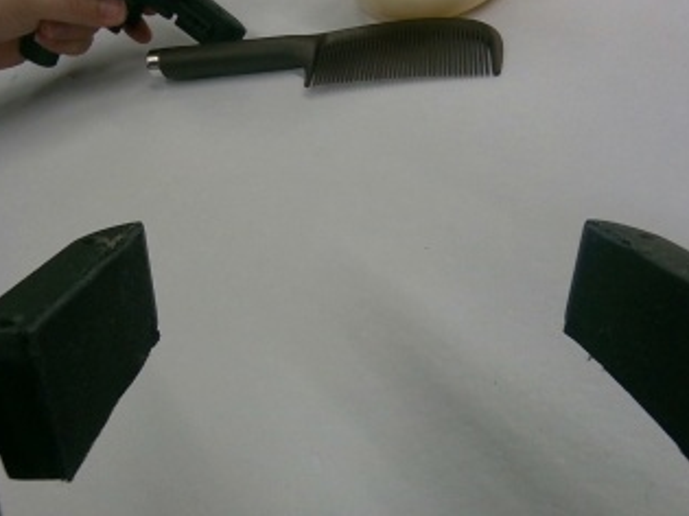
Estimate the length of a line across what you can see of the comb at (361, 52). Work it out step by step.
Physical size ≈ 21.5 cm
Endpoints: (147, 65), (501, 44)
Apparent size = √((501 − 147)² + (65 − 44)²) = 355 px
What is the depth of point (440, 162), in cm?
21.5
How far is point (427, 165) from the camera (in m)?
0.216
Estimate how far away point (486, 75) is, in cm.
24.4
